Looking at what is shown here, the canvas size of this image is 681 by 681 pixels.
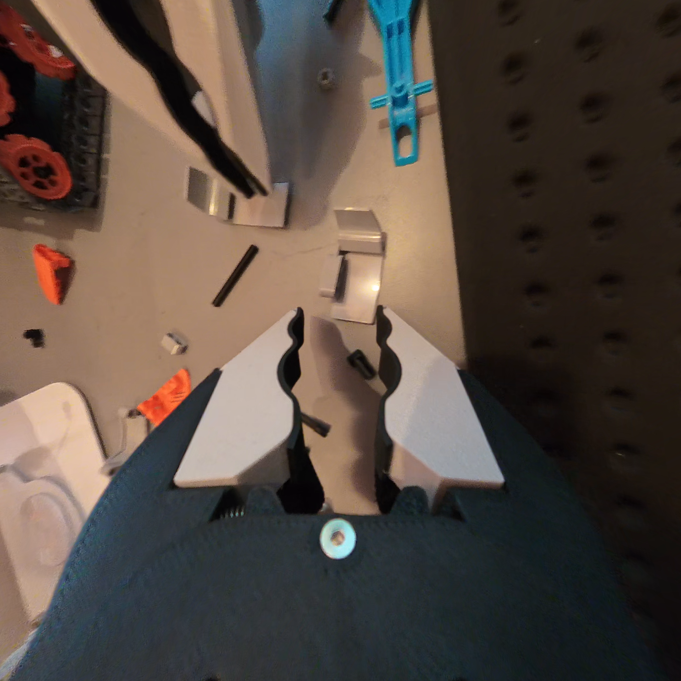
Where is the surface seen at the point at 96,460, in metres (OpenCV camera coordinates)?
(-0.192, 0.094, 0.225)

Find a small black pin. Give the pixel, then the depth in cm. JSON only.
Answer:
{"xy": [361, 363], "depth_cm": 15.2}

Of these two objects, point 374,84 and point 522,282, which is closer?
point 522,282

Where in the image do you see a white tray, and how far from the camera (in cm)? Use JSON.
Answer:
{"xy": [37, 460], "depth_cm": 24.8}

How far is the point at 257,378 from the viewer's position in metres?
0.089

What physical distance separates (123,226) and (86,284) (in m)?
0.058

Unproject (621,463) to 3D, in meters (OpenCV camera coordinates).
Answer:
(0.108, 0.047, 0.110)

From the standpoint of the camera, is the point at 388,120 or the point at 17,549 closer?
the point at 388,120

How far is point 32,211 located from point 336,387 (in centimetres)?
28.1

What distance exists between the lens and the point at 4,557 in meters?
0.282

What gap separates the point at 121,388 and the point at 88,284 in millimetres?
82

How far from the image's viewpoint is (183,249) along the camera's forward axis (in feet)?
0.616

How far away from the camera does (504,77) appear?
111 millimetres

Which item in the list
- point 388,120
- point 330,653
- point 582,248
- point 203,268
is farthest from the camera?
point 203,268

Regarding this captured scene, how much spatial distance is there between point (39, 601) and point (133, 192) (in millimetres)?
373

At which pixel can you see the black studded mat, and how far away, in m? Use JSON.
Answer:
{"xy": [552, 258], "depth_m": 0.111}

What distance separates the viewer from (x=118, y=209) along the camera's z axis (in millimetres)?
201

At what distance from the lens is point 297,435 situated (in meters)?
0.073

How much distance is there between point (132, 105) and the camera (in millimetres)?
108

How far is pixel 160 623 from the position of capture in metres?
0.040
